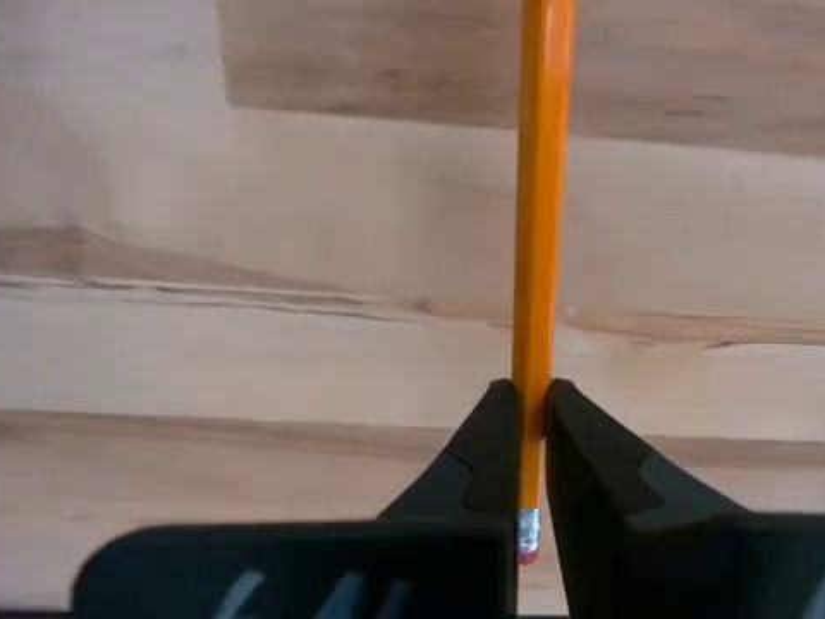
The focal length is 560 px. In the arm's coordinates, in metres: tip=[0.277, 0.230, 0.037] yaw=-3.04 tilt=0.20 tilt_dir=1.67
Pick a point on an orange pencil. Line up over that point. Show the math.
Orange pencil: at (540, 207)
Spot straight below the gripper: (524, 290)
Gap right in the image: about -0.002 m
Gap up in the image: about 0.040 m
Image right, in the arm's axes = (cos(yaw), sin(yaw)) = (cos(-3.04), sin(-3.04)) = (-0.995, -0.101)
Image up, in the arm's axes = (-sin(yaw), cos(yaw)) = (0.101, -0.995)
Move = gap right * image right + gap up * image up = -0.002 * (-0.995, -0.101) + 0.040 * (0.101, -0.995) = (0.006, -0.040) m
Target = tip + move = (0.277, 0.230) + (0.006, -0.040) = (0.283, 0.190) m
Length of the move = sqrt(0.006^2 + (-0.040)^2) = 0.040 m
Lined up before moving (within 0.02 m)? 0.040 >= 0.02, so no
